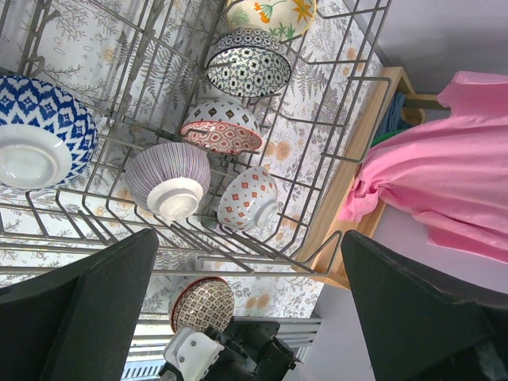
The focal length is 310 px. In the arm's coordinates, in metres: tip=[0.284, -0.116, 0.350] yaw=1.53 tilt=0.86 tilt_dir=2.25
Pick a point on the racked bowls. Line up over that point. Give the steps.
Racked bowls: pixel (242, 64)
Spot straight below the gripper: (96, 150)
Gap right in the image ≈ 0.209 m
Gap up in the image ≈ 0.091 m
Image right, in the arm's axes = (cos(yaw), sin(yaw)) = (cos(1.53), sin(1.53)) = (0.041, 0.999)
Image up, in the arm's axes = (-sin(yaw), cos(yaw)) = (-0.999, 0.041)
Move = gap right * image right + gap up * image up = 0.209 * (0.041, 0.999) + 0.091 * (-0.999, 0.041) = (-0.082, 0.213) m
Target = tip + move = (0.284, -0.116) + (-0.082, 0.213) = (0.202, 0.097) m
Distance to move = sqrt((-0.082)^2 + 0.213^2) = 0.228 m
Already lined up (within 0.02 m)? 0.228 >= 0.02, so no
